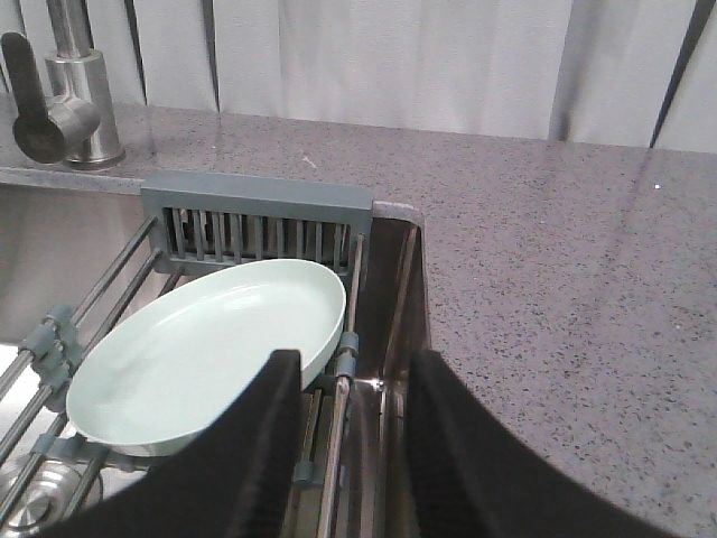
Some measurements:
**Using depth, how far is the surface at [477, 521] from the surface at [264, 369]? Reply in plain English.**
A straight line from the surface at [477, 521] to the surface at [264, 369] would be 5.1 cm long.

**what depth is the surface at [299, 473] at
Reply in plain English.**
The range from the camera to the surface at [299, 473] is 28.2 cm.

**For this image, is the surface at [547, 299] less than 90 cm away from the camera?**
yes

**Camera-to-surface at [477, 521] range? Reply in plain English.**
The distance from the camera to the surface at [477, 521] is 6.3 cm.

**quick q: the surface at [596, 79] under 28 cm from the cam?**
no

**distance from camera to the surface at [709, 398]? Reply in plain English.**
The surface at [709, 398] has a depth from the camera of 29.2 cm.

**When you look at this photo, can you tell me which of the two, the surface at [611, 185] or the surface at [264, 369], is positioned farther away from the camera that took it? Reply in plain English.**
Between the surface at [611, 185] and the surface at [264, 369], the object deeper in the scene is the surface at [611, 185].

